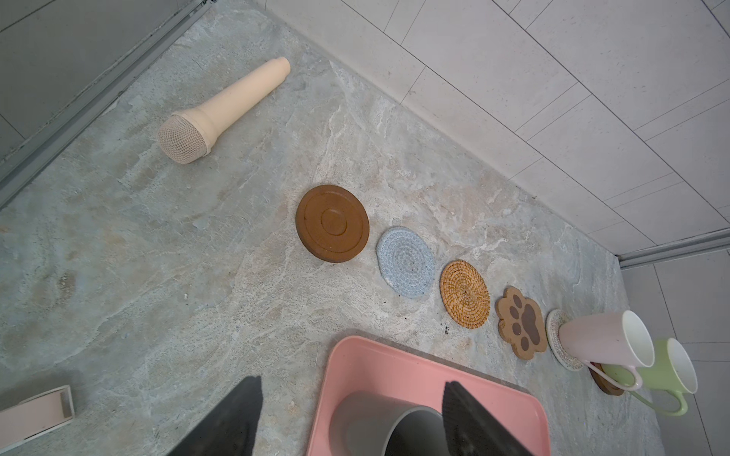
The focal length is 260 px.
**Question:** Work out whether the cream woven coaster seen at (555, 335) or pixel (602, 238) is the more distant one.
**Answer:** pixel (602, 238)

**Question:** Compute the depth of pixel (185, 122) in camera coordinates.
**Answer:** roughly 11.0 inches

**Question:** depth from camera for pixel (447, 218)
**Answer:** roughly 18.7 inches

